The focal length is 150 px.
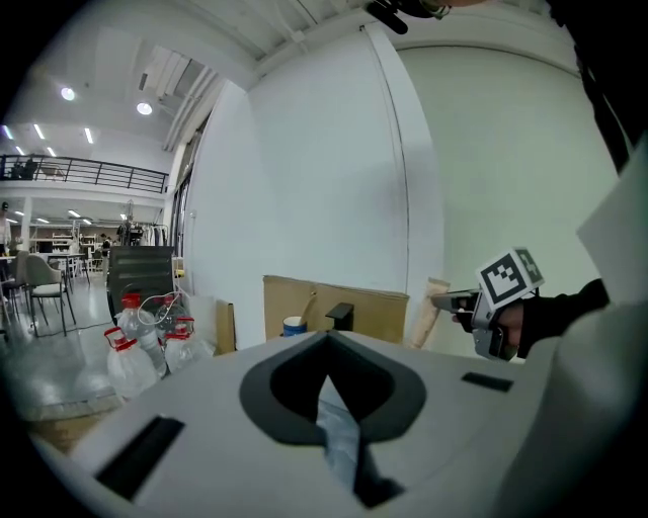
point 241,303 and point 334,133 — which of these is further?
point 241,303

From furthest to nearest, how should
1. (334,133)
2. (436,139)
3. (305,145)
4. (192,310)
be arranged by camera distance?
(192,310) → (305,145) → (334,133) → (436,139)

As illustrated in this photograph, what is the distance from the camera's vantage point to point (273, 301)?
67.1 cm

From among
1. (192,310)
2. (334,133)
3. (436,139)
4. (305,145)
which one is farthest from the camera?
(192,310)

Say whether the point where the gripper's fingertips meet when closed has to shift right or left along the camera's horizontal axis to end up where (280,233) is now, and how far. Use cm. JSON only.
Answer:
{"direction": "left", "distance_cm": 20.8}

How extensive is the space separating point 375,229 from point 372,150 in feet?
0.939

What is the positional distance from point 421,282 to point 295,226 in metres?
0.507

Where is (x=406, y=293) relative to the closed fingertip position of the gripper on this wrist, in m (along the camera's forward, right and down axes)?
(0.295, 0.226, 0.048)

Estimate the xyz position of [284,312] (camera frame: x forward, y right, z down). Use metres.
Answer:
(0.633, -0.180, 0.233)

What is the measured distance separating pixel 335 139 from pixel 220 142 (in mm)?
1433

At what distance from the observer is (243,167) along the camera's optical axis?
853mm

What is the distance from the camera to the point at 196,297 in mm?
871

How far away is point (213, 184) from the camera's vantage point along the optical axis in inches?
43.85

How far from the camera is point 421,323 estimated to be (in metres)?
0.293

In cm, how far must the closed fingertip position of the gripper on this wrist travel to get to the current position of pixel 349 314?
30.8

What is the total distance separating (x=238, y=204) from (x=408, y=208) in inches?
36.82

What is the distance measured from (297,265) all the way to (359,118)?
2.123 ft

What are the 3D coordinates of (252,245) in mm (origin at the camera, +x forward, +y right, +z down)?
(775, -392, -73)

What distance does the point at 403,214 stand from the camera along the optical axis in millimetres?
414

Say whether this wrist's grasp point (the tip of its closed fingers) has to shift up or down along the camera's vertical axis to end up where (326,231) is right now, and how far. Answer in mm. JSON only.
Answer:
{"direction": "up", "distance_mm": 155}

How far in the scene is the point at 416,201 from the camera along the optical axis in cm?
38.9

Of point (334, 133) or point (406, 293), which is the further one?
point (334, 133)

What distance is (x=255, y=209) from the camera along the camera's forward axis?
0.767m

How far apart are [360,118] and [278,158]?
1.428ft

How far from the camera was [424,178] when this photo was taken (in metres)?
0.372

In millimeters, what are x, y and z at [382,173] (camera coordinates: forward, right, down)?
(443, 185, -279)

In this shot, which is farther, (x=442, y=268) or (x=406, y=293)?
(x=406, y=293)
